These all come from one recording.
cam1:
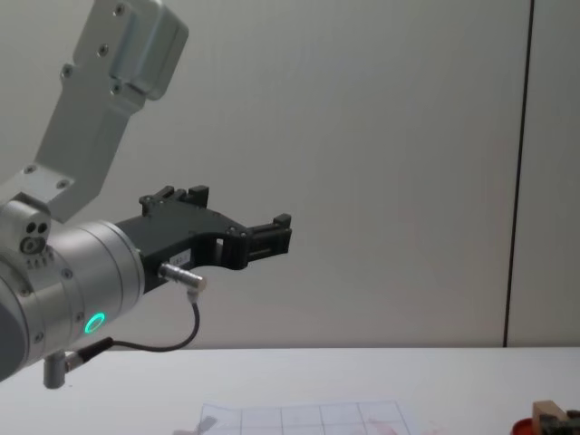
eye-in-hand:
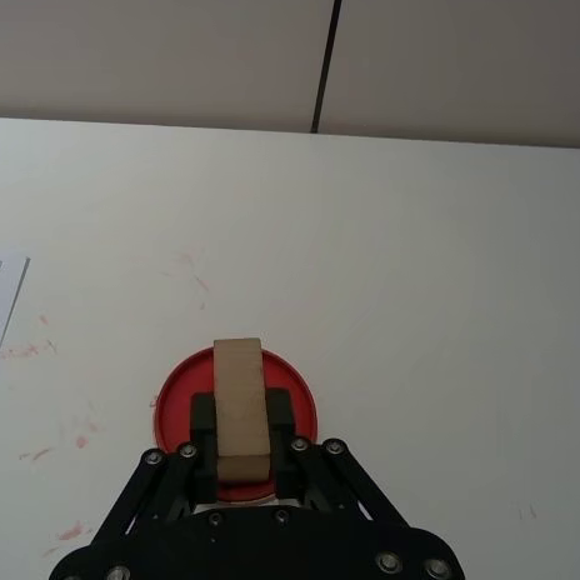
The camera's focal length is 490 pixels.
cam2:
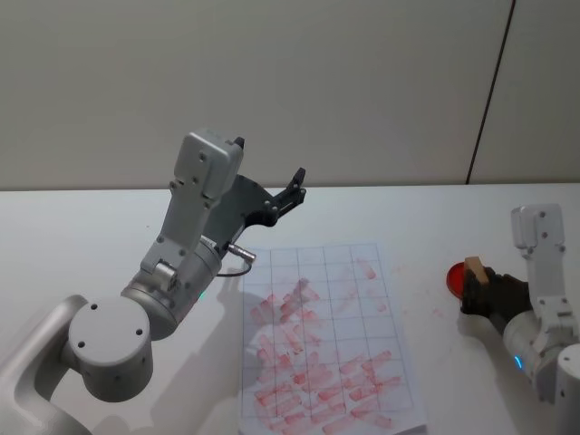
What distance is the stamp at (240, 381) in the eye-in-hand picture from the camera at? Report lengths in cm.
I'd say 16.9 cm.
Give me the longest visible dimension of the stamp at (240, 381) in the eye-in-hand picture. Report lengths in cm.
I'd say 4.8 cm.
